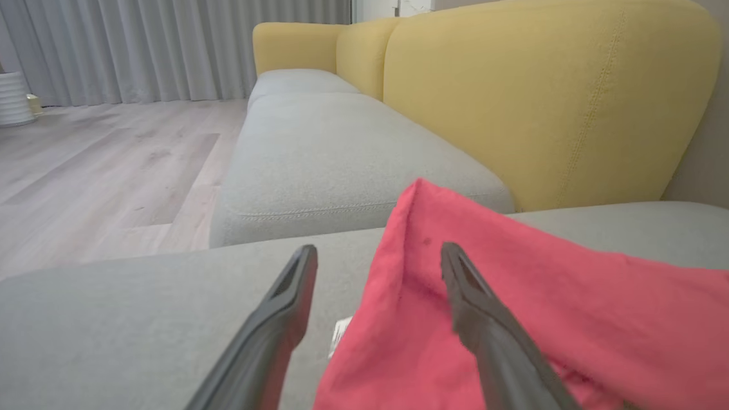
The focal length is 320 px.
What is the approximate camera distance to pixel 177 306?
25.7cm

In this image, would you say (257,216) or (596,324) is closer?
(596,324)

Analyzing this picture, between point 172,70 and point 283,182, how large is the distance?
3.408 metres

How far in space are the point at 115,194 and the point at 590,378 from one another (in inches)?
64.31

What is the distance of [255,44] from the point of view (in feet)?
8.345

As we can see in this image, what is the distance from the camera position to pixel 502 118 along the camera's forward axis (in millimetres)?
688

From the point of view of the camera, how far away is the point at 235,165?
646 mm

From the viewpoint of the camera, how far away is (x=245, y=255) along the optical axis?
329mm

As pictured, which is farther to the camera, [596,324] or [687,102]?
[687,102]

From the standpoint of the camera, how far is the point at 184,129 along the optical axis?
2.291m

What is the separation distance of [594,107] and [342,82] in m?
1.644

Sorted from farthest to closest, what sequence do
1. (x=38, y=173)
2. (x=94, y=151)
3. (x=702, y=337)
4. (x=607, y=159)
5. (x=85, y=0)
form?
(x=85, y=0), (x=94, y=151), (x=38, y=173), (x=607, y=159), (x=702, y=337)

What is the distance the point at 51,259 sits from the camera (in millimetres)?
912

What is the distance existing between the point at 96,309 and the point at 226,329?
0.400 ft

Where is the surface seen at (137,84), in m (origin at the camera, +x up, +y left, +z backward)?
(1.180, 2.224, -3.161)

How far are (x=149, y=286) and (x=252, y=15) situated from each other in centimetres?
358.4

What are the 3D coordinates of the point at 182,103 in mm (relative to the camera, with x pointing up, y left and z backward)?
(1005, 1801, -3204)

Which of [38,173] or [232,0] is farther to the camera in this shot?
[232,0]

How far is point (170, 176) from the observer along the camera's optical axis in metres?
1.500

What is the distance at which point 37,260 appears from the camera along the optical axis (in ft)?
2.981

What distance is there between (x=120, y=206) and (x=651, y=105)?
62.95 inches

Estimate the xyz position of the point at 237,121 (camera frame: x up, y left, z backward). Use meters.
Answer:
(0.647, 0.994, -2.530)

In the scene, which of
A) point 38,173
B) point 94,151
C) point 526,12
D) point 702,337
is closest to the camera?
point 702,337
